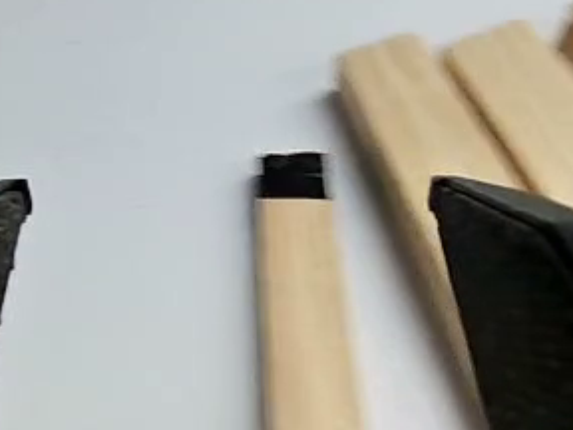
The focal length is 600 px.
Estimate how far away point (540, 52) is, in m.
0.219
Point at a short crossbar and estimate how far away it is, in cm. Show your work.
Position in the image: (315, 375)
Edges: (261, 375), (356, 368)
Size in pixels = sqrt((356 - 261)^2 + (375 - 368)^2) = 95 px
Real size ≈ 2.6 cm
Depth = focal length * real size / size in pixels = 600 * 2.6 / 95 = 16.4 cm
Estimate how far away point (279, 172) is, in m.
0.213
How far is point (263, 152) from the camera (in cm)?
22.6
